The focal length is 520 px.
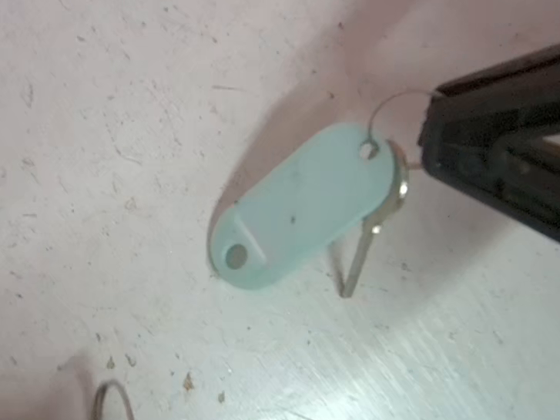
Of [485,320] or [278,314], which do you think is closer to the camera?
[278,314]

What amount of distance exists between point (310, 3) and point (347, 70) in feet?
0.07

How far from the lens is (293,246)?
0.443ft

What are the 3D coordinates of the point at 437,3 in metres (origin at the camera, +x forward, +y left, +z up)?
(0.180, -0.046, 0.060)

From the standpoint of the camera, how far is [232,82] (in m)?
0.15

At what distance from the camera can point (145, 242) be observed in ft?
0.42

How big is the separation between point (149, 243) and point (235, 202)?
2.5cm

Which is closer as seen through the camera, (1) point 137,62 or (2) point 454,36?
(1) point 137,62

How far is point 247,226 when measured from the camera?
13.5cm

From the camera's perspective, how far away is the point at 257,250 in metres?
0.14

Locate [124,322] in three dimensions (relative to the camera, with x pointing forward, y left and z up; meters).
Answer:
(0.123, 0.039, -0.026)

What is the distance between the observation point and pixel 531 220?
0.12 m

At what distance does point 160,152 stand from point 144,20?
34mm

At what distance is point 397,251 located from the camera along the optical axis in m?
0.16

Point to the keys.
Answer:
(367, 236)

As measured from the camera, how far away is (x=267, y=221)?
135mm

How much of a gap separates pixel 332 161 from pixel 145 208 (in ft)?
0.15

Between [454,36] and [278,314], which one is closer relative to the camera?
[278,314]
